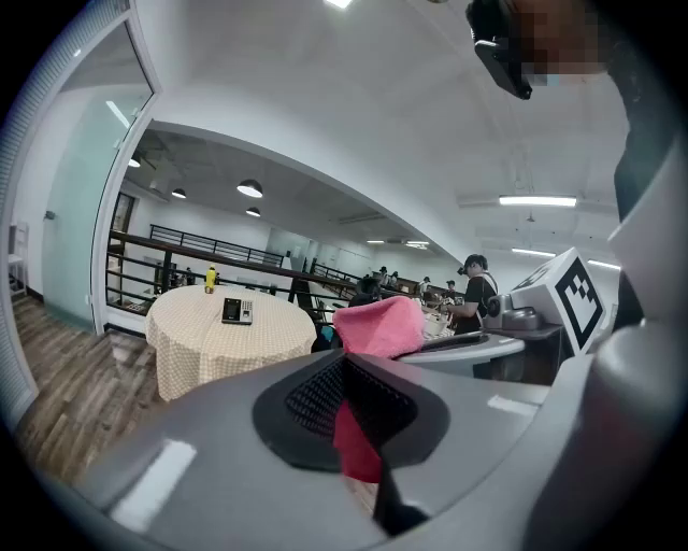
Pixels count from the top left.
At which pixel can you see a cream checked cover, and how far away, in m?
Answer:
(203, 344), 0.54 meters
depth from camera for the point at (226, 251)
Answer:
5.96 meters
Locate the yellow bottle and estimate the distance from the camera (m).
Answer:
(210, 279), 1.01 meters
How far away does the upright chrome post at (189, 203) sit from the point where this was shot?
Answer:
not found
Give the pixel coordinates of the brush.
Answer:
not in frame
